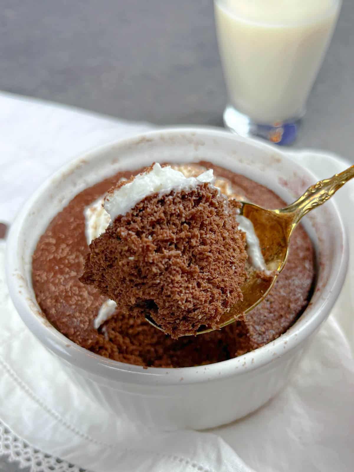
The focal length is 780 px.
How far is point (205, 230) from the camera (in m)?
0.20
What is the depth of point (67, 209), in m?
0.26
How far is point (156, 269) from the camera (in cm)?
19.4
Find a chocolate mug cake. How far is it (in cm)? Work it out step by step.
Location: (136, 331)
Endpoints: (34, 280), (309, 293)
Size in the image = sqrt((309 - 34)**2 + (293 - 280)**2) = 275 px
Physical size ~ 8.2 cm
Distance = focal length * physical size / size in the image = 780 * 8.2 / 275 = 23.3 cm
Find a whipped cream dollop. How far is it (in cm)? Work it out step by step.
Location: (151, 187)
Endpoints: (103, 204), (211, 170)
Size in the image = sqrt((211 - 103)**2 + (204 - 170)**2) = 113 px
Physical size ~ 2.9 cm
Distance = focal length * physical size / size in the image = 780 * 2.9 / 113 = 20.0 cm
